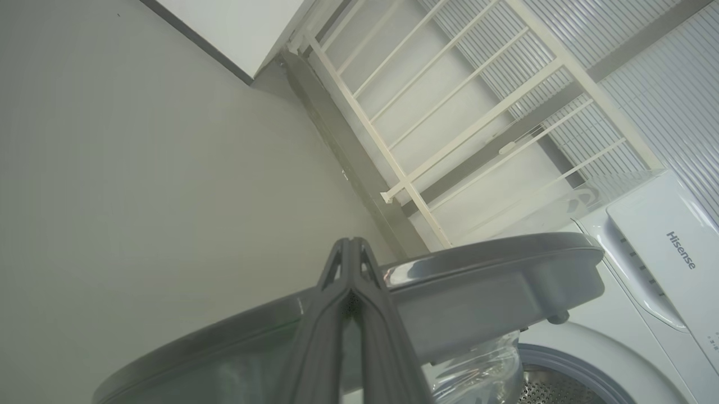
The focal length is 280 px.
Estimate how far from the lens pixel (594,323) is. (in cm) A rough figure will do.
40

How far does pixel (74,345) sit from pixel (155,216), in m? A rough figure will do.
0.34

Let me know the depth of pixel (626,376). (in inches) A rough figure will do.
16

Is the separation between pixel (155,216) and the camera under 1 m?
yep

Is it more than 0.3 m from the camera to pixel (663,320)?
yep

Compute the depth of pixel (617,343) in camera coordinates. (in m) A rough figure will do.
0.39

